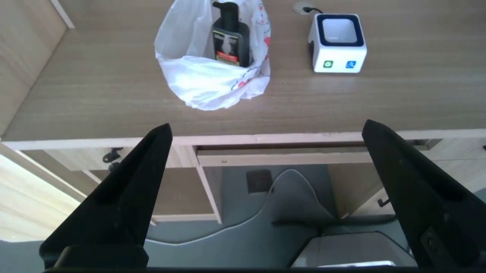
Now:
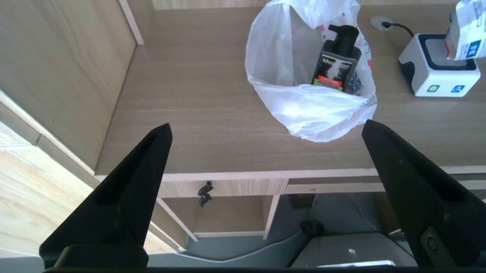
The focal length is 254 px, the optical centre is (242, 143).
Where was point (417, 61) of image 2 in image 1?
[315, 39]
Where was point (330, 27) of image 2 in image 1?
[214, 4]
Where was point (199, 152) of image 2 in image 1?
[101, 121]
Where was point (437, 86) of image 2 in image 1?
[331, 62]
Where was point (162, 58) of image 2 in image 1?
[89, 40]
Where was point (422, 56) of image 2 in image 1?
[317, 34]
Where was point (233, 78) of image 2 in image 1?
[150, 58]
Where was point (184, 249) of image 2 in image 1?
hidden
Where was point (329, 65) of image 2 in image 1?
[221, 40]
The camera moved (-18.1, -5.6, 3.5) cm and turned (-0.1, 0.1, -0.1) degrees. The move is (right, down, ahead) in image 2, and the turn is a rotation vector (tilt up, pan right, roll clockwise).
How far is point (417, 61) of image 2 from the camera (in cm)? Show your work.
Same point in image 1: (315, 39)
Lens distortion: small
Without the rotation = (315, 39) rotated by (0.1, -0.1, 0.1) degrees = (315, 39)
Parallax in x = 315 - 417 = -102 px
Pixels from centre = 315 - 242 = 73 px
Depth = (focal length * move right - pixels from centre * move ahead) / parallax = (254 * (-18.1) - 73 * 3.5) / (-102) = (-4597.4 - 255.5) / (-102) = -4852.9 / (-102) = 47.6 cm
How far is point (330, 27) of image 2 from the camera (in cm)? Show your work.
Same point in image 1: (214, 4)
Lens distortion: small
Without the rotation = (214, 4) rotated by (0.1, -0.1, 0.1) degrees = (214, 3)
Parallax in x = 214 - 330 = -116 px
Pixels from centre = 214 - 242 = -28 px
Depth = (focal length * move right - pixels from centre * move ahead) / parallax = (254 * (-18.1) - (-28) * 3.5) / (-116) = (-4597.4 - (-98)) / (-116) = -4499.4 / (-116) = 38.8 cm
